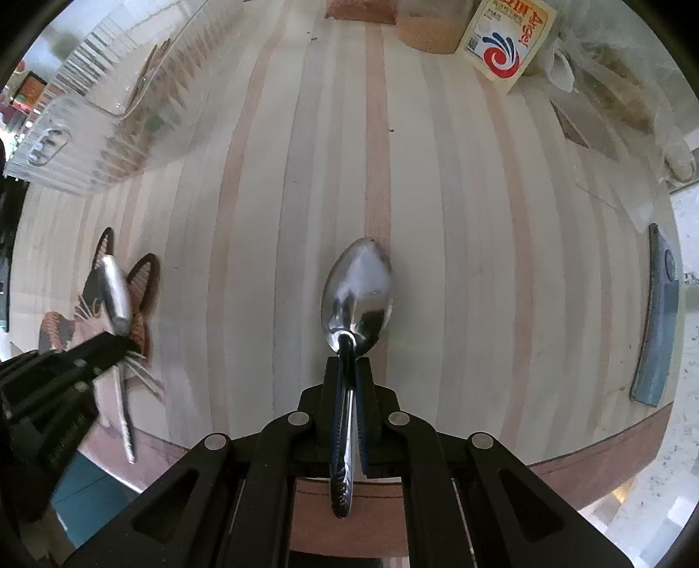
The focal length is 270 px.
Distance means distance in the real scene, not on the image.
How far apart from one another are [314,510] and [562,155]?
248mm

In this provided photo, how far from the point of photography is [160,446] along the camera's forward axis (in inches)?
4.22

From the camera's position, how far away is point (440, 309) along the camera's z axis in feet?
0.356

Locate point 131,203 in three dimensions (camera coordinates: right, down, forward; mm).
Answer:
(-138, -57, 120)

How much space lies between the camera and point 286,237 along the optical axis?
11.4cm

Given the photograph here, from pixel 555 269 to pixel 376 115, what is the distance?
121 millimetres

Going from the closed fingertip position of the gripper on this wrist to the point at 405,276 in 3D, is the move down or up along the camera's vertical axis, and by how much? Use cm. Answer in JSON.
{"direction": "up", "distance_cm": 4.4}

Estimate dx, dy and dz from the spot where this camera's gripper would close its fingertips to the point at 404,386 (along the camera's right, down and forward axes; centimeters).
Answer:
(2.1, 0.2, -2.2)

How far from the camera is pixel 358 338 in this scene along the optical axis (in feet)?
0.342

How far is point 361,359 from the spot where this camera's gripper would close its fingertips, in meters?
0.027

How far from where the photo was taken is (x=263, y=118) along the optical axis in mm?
120

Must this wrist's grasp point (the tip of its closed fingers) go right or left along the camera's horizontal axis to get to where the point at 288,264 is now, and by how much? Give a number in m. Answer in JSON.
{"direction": "left", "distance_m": 0.028}

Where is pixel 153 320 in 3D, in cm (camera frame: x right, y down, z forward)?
(-10.3, 1.3, 11.3)

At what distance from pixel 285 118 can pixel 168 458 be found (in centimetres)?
20.0

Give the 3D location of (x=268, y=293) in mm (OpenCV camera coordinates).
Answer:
(-35, -1, 112)

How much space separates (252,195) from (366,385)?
0.097 metres

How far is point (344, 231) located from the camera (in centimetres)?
11.3

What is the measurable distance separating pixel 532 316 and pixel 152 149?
9.53 inches

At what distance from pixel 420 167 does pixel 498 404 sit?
117 millimetres

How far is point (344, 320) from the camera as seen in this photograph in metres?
0.104

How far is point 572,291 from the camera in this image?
10.6 centimetres

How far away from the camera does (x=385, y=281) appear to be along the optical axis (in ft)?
0.346
